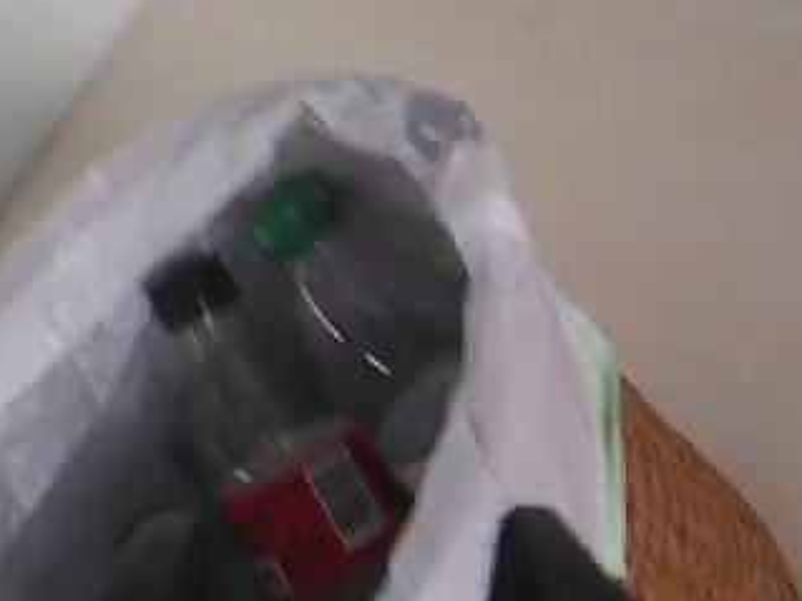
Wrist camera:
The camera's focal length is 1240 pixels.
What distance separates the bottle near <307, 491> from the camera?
44.5 cm

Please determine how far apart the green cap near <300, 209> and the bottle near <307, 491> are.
10.3 cm

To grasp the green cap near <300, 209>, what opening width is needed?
2.3 cm

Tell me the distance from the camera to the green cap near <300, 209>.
42.3 cm

